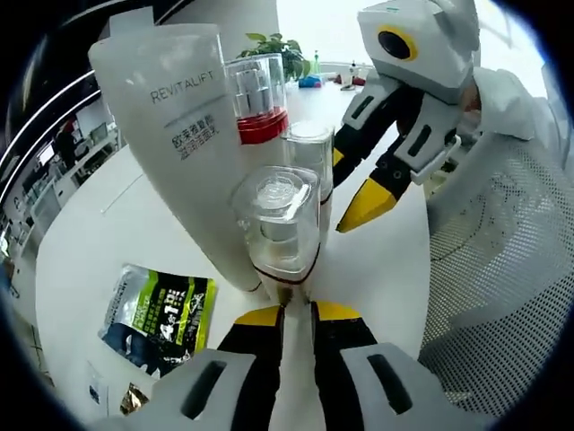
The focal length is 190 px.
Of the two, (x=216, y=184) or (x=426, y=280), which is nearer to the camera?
(x=216, y=184)

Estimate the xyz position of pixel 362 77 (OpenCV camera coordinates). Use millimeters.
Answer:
(541, -1039, 1078)

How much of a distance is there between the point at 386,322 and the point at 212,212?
0.510ft

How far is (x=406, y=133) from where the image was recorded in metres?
0.106

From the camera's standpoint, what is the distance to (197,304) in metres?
0.149

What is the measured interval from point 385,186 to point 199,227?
11.0 cm

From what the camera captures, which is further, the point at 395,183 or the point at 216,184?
the point at 395,183

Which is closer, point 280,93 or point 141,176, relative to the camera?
point 280,93

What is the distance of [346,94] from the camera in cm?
73.2

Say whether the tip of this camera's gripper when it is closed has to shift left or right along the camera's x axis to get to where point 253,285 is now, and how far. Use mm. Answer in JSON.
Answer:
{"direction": "left", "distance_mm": 24}

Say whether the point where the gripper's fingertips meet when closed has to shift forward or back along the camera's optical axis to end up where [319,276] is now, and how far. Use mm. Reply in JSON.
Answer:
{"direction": "forward", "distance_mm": 43}

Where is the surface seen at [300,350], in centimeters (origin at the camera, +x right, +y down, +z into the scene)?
(0.7, 10.5, 12.1)

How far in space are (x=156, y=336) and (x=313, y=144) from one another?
21.1cm

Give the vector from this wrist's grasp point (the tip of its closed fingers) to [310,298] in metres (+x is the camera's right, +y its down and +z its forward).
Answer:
(0.020, 0.021, 0.028)

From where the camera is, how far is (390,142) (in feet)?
1.136

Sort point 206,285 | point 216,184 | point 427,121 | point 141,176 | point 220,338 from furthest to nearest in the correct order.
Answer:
point 141,176 > point 206,285 > point 220,338 > point 427,121 > point 216,184

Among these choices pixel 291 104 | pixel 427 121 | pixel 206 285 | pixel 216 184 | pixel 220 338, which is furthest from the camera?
pixel 291 104

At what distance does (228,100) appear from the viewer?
69mm

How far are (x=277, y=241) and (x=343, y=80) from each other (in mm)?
1206

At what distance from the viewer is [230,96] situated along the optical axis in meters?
0.071

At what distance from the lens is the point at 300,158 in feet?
0.312

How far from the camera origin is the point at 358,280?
0.159 metres

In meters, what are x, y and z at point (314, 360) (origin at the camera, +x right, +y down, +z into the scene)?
(0.018, 0.111, 0.115)

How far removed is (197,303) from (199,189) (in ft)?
0.447

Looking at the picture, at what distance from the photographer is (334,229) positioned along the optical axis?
20.2cm

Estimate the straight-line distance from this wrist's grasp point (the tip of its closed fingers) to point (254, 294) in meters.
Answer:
0.049

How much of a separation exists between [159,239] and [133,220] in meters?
0.102
